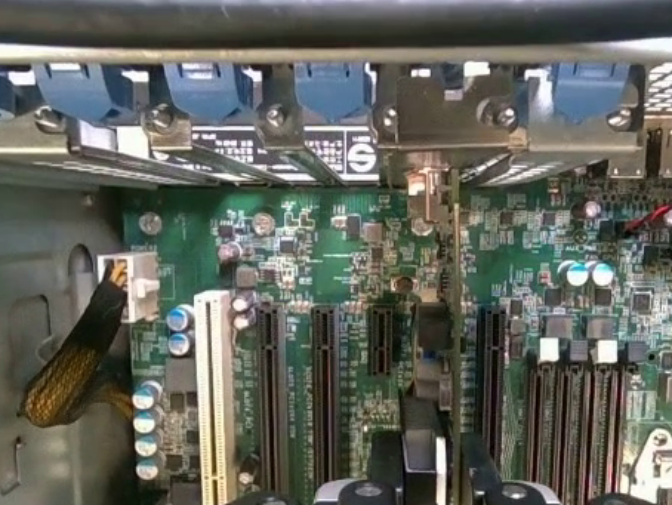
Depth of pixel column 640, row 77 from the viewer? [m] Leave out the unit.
0.099
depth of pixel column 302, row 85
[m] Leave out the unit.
0.093
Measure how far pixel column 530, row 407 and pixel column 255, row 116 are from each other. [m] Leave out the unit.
0.160
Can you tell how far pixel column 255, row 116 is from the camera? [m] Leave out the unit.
0.106
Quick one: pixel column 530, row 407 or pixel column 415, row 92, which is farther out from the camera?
pixel column 530, row 407
